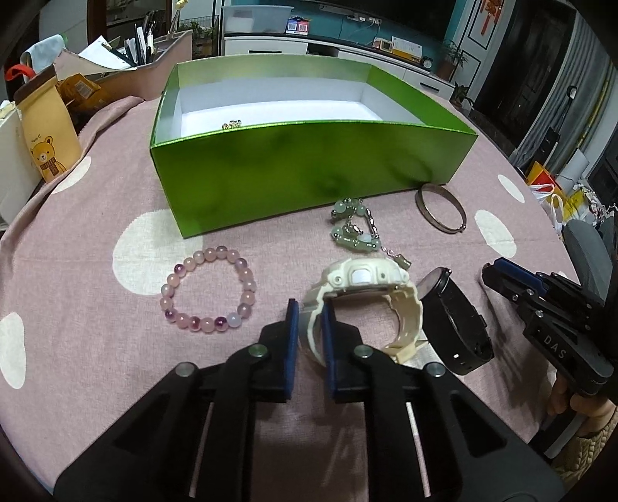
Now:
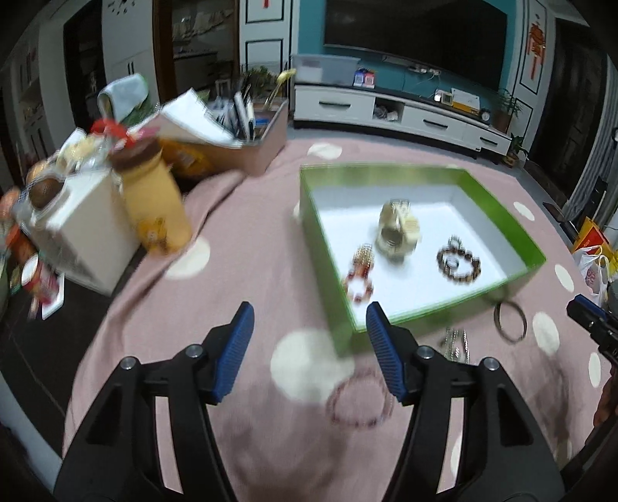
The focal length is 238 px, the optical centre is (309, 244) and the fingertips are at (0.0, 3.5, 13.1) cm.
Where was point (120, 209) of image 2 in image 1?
[24, 148]
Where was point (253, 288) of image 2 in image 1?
[118, 180]
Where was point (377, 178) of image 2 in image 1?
[264, 68]
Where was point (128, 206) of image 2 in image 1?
[25, 135]
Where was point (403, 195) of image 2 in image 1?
[298, 90]
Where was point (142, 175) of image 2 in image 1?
[35, 99]
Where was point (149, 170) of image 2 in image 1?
[41, 93]
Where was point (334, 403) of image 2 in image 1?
[172, 294]
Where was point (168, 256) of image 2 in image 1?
[56, 176]
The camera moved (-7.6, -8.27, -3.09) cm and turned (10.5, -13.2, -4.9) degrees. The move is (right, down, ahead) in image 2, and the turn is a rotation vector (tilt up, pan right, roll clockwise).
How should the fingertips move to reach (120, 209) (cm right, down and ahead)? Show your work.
Match in image 1: (24, 148)
Lens distortion: too large to triangulate
Estimated depth ≈ 22.0 cm
Right of the camera ≈ -22.9 cm
Down from the camera ≈ -4.2 cm
From the fingertips = (right, down, depth) - fingertips = (-22.9, -4.2, 22.0) - (0.0, 3.5, 13.1) = (-22.9, -7.7, 8.9) cm
Between the fingers? no
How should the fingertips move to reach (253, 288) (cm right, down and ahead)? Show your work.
Match in image 1: (118, 180)
Lens distortion: too large to triangulate
Estimated depth ≈ 23.8 cm
Right of the camera = (x - centre x) · depth / focal length = (253 - 309) · 23.8 / 238 = -5.6 cm
Down from the camera = (y - centre y) · depth / focal length = (288 - 244) · 23.8 / 238 = 4.4 cm
From the fingertips = (right, down, depth) - fingertips = (-5.6, 4.4, 23.8) - (0.0, 3.5, 13.1) = (-5.6, 0.9, 10.7) cm
Between the fingers? no
